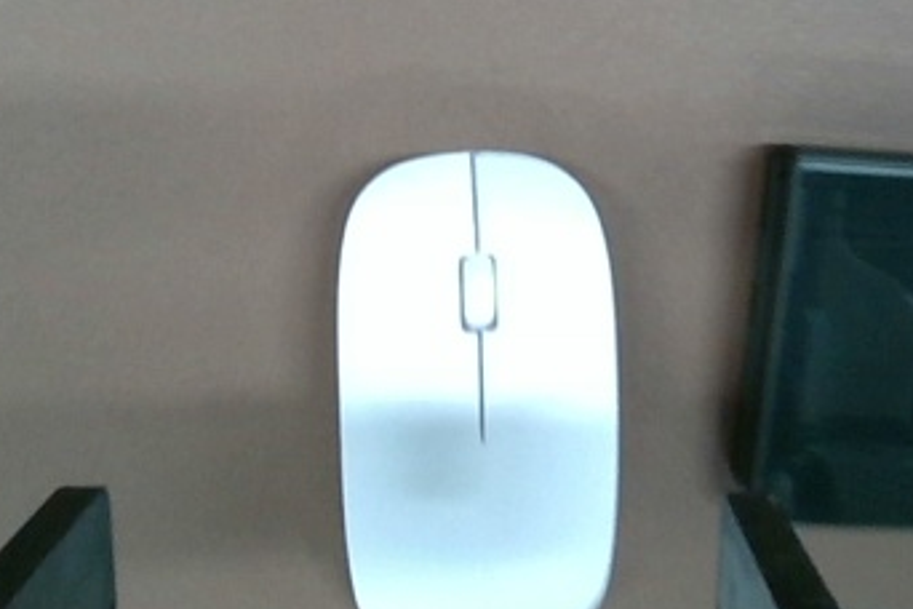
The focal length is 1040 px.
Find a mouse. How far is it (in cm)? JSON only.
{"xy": [476, 279], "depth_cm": 20.0}
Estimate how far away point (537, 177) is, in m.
0.204
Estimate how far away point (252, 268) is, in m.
0.221
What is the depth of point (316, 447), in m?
0.228
